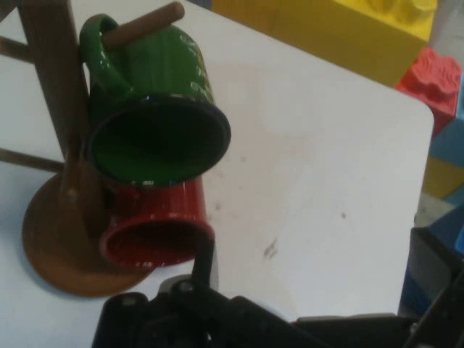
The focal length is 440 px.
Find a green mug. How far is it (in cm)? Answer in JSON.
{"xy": [160, 132], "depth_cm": 32.8}
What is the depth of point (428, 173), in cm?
118.5
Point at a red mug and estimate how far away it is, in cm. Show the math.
Pixel: (152, 213)
Endpoints: (105, 231), (206, 219)
Apparent span = √((206 - 105)² + (231 - 219)²) = 102 px
Real span ≈ 8.2 cm
Depth = focal length · real span / apparent span = 440 · 8.2 / 102 = 35.4 cm
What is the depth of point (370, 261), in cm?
51.2
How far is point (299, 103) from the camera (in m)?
0.607
